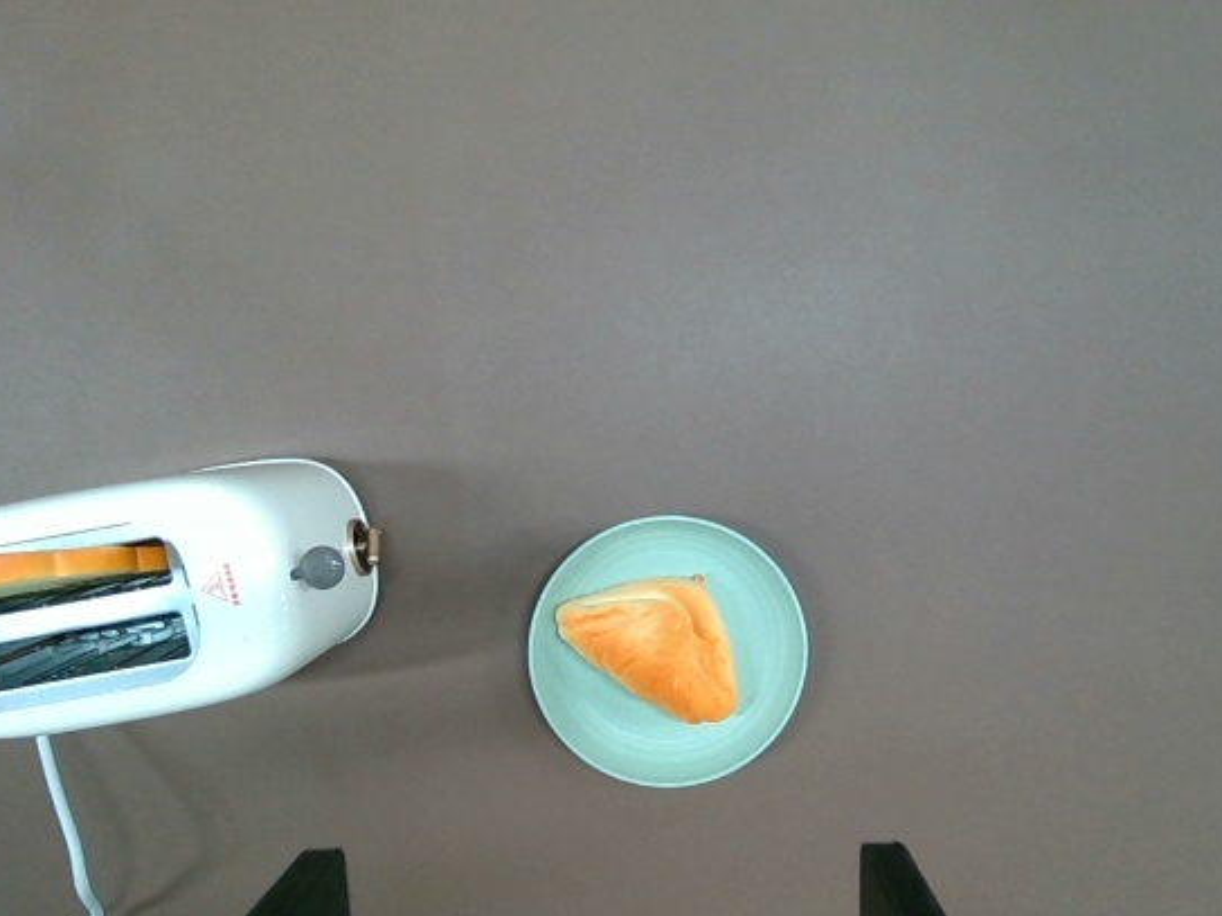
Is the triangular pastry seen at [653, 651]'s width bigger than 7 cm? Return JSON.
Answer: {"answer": true}
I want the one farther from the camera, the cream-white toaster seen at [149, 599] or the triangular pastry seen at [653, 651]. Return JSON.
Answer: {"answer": "triangular pastry"}
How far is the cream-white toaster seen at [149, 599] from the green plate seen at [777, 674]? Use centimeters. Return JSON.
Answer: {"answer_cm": 40.5}
